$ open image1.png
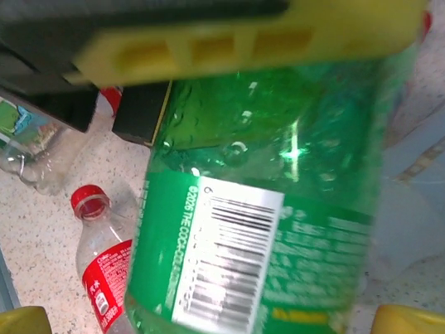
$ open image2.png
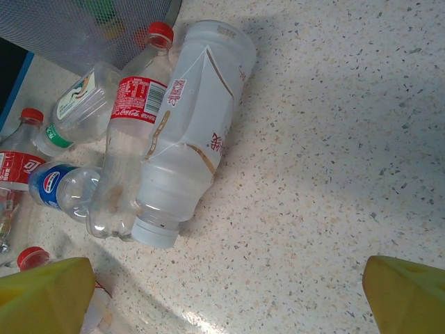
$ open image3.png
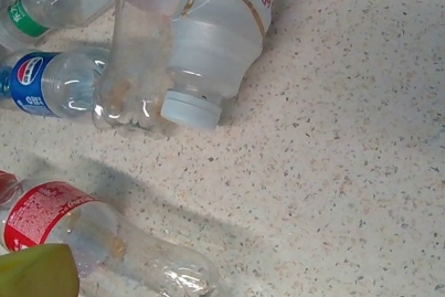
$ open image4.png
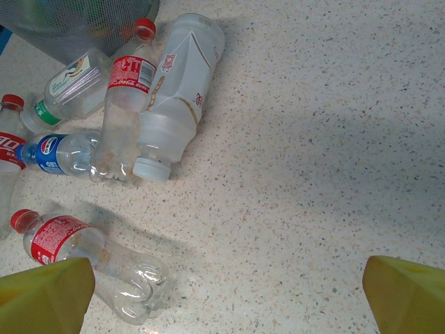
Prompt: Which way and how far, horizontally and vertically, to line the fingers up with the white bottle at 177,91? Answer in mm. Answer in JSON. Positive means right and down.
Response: {"right_mm": -52, "down_mm": -19}

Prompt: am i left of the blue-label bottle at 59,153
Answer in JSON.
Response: {"estimate": false}

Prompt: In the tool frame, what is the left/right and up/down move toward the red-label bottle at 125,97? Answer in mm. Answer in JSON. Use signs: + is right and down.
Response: {"right_mm": -122, "down_mm": -5}

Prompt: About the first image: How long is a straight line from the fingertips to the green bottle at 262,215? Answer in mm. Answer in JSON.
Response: {"estimate_mm": 45}

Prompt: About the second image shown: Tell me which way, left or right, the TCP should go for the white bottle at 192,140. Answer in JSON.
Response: {"estimate": "left"}

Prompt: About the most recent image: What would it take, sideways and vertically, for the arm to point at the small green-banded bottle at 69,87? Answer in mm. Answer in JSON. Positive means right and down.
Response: {"right_mm": -218, "down_mm": -9}

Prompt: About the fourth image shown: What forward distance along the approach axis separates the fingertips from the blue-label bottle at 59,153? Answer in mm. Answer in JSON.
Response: {"estimate_mm": 242}

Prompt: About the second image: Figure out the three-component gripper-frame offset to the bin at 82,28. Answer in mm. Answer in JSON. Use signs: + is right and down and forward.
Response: {"right_mm": -156, "down_mm": -81, "forward_mm": 262}

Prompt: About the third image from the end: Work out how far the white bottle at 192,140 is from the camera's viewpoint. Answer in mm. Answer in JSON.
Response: {"estimate_mm": 219}

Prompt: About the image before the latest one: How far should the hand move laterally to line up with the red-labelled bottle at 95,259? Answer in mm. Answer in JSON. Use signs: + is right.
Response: {"right_mm": -122}

